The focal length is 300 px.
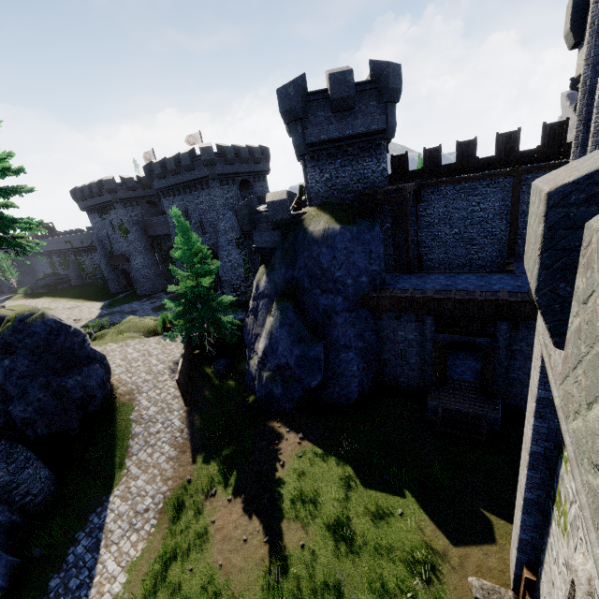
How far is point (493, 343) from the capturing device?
45.7 ft

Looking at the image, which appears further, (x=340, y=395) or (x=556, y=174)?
(x=340, y=395)

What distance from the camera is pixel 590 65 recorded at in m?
11.8

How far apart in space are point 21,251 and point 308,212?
14.3m

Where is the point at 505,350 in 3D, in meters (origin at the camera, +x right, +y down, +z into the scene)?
(9.43, 2.33, 13.68)

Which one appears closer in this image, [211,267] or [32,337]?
[32,337]

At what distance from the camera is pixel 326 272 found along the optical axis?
56.4ft

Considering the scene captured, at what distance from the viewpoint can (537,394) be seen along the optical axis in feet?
20.6

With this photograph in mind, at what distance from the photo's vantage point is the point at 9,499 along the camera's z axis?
43.1 ft

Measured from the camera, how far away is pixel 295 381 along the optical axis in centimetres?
1706

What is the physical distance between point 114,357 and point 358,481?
61.6ft

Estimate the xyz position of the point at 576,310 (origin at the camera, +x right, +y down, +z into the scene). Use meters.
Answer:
(1.64, 0.06, 1.78)

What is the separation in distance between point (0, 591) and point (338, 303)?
17671 millimetres

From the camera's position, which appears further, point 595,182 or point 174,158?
point 174,158

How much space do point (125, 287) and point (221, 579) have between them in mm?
50172

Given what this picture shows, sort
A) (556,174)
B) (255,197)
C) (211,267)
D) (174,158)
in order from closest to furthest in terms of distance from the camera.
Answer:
(556,174) < (211,267) < (174,158) < (255,197)

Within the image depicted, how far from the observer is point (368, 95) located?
1692 centimetres

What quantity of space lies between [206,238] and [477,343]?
31.5m

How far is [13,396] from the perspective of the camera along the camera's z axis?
42.0 ft

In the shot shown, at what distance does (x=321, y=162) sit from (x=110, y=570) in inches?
853

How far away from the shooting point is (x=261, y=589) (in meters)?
9.83

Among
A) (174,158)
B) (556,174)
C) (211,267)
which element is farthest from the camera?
(174,158)

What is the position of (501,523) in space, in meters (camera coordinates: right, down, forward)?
(6.89, 7.65, 10.23)
